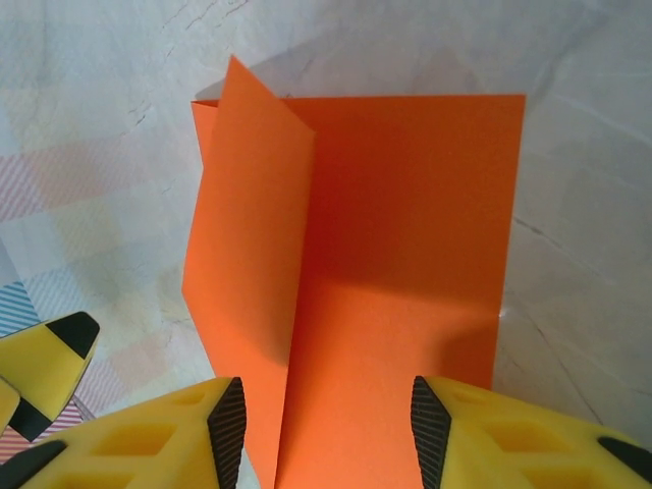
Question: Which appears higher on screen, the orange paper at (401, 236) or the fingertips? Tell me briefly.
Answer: In the image, the orange paper at (401, 236) appears higher than the fingertips.

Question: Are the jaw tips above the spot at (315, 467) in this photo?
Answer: Yes.

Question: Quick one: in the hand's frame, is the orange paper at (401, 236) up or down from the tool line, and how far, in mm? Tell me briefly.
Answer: You'd move 35mm up.

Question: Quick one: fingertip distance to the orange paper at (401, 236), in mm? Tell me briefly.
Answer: Something like 41mm.

